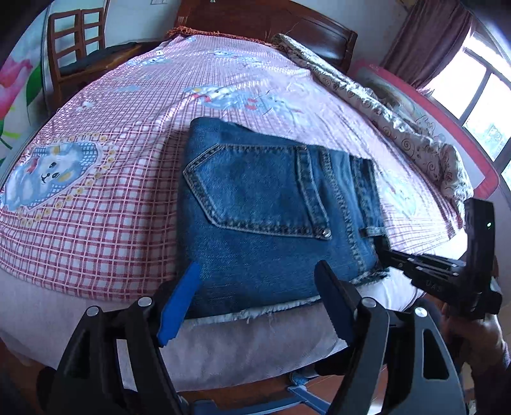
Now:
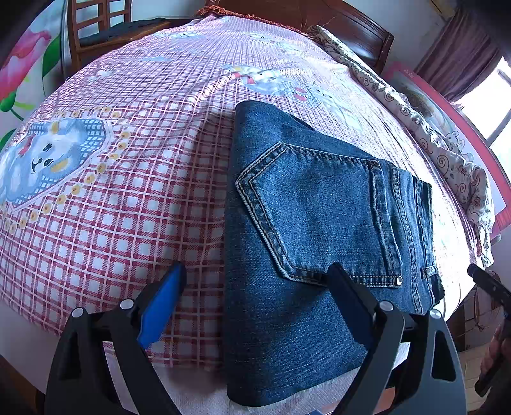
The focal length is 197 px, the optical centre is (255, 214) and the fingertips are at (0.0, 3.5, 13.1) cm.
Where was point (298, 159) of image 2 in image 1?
[230, 153]
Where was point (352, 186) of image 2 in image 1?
[276, 166]
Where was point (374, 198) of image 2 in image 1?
[299, 173]
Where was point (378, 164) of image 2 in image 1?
[304, 148]
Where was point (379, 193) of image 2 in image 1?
[304, 169]
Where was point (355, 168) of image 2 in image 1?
[280, 153]
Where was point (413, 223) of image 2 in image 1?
[346, 191]
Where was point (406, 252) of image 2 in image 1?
[335, 212]
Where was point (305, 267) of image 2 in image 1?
[232, 219]
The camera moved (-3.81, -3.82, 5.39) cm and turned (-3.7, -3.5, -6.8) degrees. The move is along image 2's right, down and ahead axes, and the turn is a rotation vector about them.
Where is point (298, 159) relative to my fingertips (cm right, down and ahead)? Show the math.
Same point in image 1: (230, 153)
Lens distortion: small
Without the rotation = (230, 153) rotated by (3.7, 3.5, 6.8) degrees = (250, 137)
Shift in x = 250 − 298 = -48 px
Pixels from centre = 250 − 255 = -5 px
Depth = (focal length × move right − pixels from centre × move ahead) / shift = (197 × (-3.81) − (-5) × 5.39) / (-48) = (-750.57 − (-26.95)) / (-48) = -723.62 / (-48) = 15.1 cm
Right of the camera ≈ 3.4 cm
Down from the camera ≈ -4.4 cm
From the fingertips = (right, down, depth) − fingertips = (3.4, -4.4, 15.1) − (0.0, 3.5, 13.1) = (3.4, -7.9, 2.0) cm
Is that point where the fingertips would close? no
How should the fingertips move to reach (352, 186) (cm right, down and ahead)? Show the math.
Same point in image 1: (276, 166)
Lens distortion: too large to triangulate
Depth ≈ 14.7 cm
Right of the camera ≈ 8.0 cm
Down from the camera ≈ -2.3 cm
From the fingertips = (right, down, depth) − fingertips = (8.0, -2.3, 14.7) − (0.0, 3.5, 13.1) = (8.0, -5.8, 1.6) cm
Is that point where the fingertips would close? no
